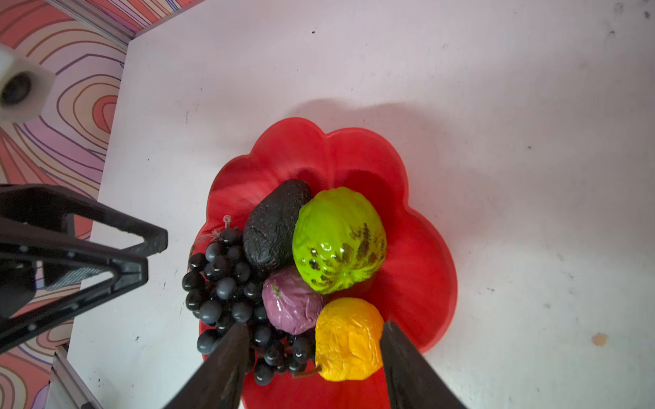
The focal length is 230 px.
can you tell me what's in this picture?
a red scalloped bowl on a white table holds a bunch of dark grapes, a dark bumpy oval fruit, a green fruit with brown marks, a wrinkled purple ball and a yellow-orange fruit, with black gripper parts at the edges.

distance from the wrinkled yellow-orange fruit at pixel <349, 338> to the spot at pixel <348, 67>? Tell me briefly.
Straight line: 24.5 centimeters.

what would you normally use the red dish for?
holding or serving food

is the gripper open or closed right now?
it's open

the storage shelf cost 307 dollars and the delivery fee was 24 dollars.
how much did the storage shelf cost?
the storage shelf cost 307 dollars.

